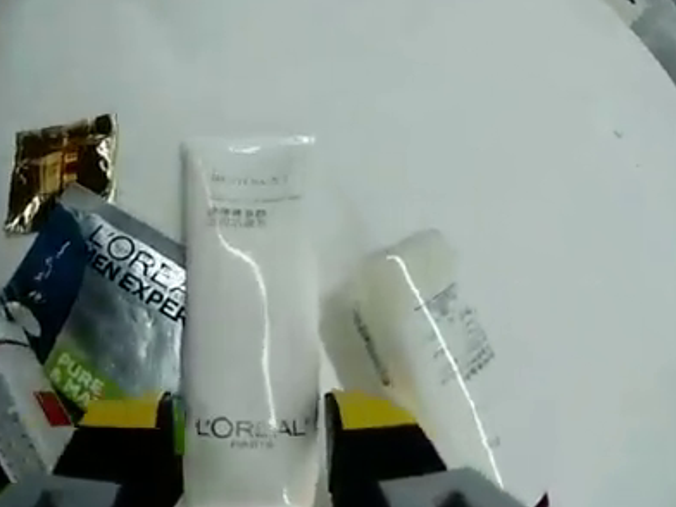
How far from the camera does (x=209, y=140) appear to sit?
0.159 m

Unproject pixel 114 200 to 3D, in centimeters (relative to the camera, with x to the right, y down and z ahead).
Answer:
(-9.9, -2.3, 13.9)

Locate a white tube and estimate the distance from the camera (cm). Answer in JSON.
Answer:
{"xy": [249, 356], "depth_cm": 11.2}

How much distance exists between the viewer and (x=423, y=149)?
185 mm

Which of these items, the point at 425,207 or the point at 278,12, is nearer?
the point at 425,207

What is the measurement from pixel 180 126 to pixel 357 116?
0.303 ft

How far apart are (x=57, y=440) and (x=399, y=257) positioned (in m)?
0.129

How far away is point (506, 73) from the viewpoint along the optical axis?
23.4 centimetres

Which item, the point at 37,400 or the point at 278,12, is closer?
the point at 37,400

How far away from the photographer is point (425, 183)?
17.7cm

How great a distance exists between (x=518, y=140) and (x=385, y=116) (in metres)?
0.094

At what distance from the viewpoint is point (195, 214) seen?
13.6cm

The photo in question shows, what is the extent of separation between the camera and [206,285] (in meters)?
0.122

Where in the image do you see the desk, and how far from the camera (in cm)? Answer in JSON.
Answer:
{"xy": [530, 114], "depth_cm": 22.1}

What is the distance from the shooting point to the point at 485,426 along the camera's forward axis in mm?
106

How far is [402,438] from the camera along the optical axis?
8.4cm

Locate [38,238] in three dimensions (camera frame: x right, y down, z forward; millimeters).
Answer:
(-132, -5, 122)

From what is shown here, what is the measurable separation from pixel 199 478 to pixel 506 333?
142 mm

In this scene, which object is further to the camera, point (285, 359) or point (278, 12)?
point (278, 12)
